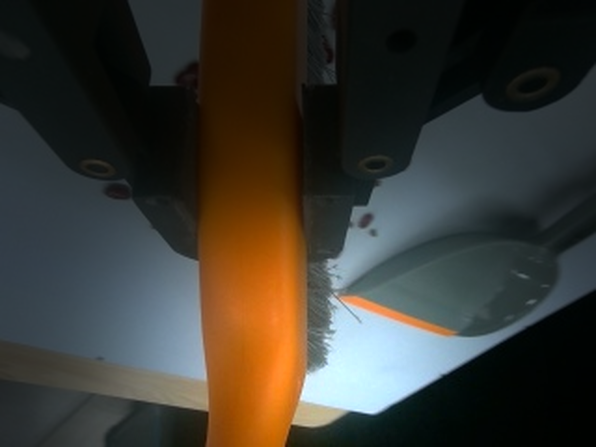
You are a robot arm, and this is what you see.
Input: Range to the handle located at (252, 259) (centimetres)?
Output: 7.8
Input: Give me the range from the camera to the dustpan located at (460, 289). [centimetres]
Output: 39.2
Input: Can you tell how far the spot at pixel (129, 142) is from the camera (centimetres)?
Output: 7.0
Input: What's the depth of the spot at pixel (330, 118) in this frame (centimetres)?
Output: 7.8
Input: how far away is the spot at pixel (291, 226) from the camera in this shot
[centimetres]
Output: 8.3
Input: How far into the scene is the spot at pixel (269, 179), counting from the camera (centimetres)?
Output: 8.1
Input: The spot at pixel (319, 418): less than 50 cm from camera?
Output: no
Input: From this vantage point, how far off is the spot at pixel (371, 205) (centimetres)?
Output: 29.8
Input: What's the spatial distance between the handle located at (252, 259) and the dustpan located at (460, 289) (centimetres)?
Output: 36.0
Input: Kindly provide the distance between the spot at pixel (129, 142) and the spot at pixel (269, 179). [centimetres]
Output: 2.7
